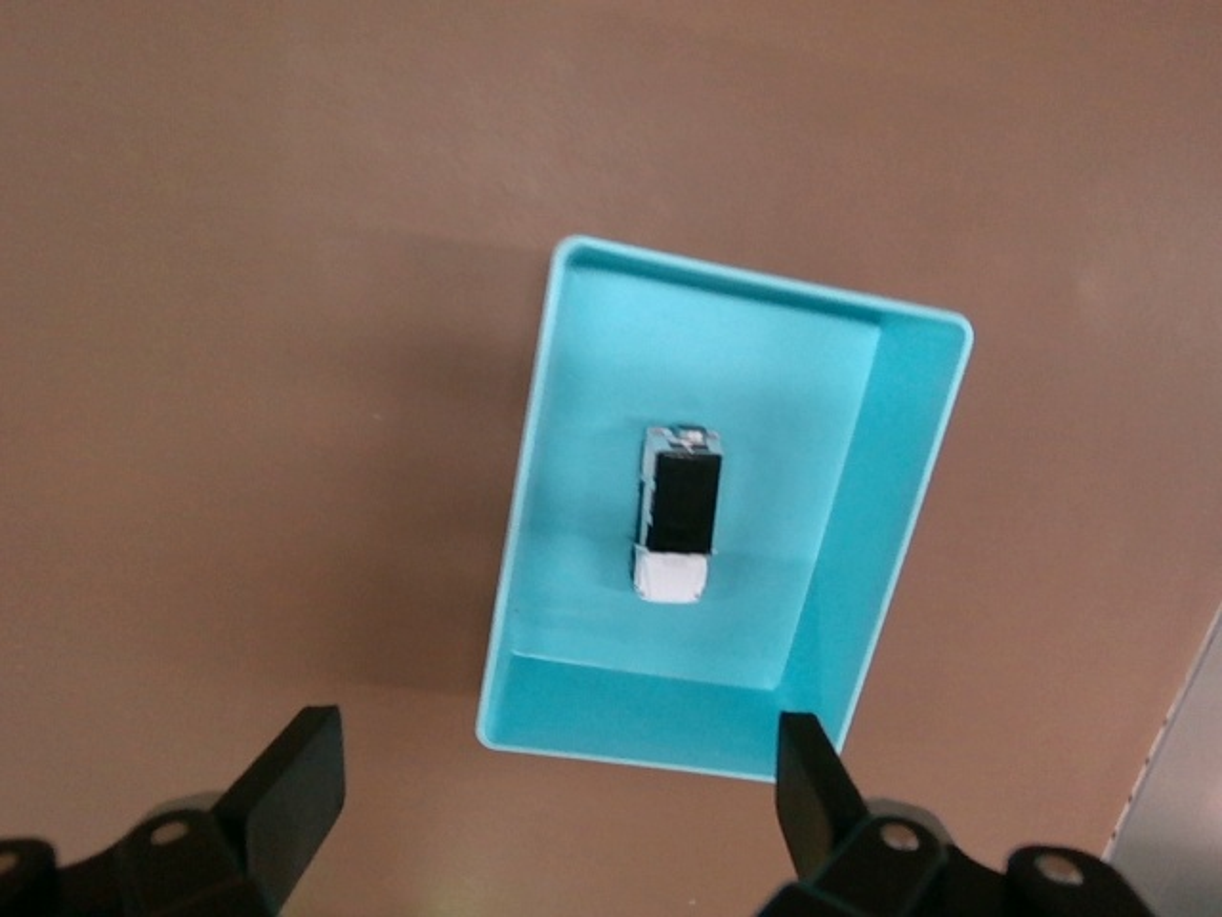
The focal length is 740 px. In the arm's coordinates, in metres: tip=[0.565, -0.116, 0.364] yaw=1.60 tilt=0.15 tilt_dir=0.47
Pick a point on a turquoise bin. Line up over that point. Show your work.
Turquoise bin: at (825, 386)
Going straight down, the gripper lands at: (561, 419)
Offset right in the image ≈ 0.187 m
Offset up in the image ≈ 0.020 m
Image right, in the arm's axes = (cos(yaw), sin(yaw)) = (cos(1.60), sin(1.60)) = (-0.029, 1.000)
Image up, in the arm's axes = (-sin(yaw), cos(yaw)) = (-1.000, -0.029)
Move = offset right × image right + offset up × image up = 0.187 × (-0.029, 1.000) + 0.020 × (-1.000, -0.029) = (-0.025, 0.186) m
Goal = tip + move = (0.565, -0.116) + (-0.025, 0.186) = (0.540, 0.070) m
Length of the move = √((-0.025)² + 0.186²) = 0.188 m
Lined up before moving (within 0.02 m)? 0.188 ≥ 0.02, so no
